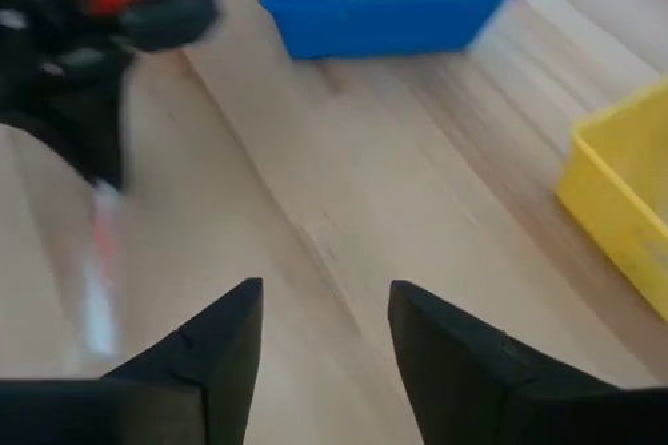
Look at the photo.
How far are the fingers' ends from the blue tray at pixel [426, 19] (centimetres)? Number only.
21.9
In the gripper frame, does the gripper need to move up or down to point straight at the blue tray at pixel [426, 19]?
up
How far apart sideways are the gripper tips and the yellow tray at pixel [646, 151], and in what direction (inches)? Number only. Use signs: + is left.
-7.6
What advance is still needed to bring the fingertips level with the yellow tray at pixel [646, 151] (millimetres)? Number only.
150
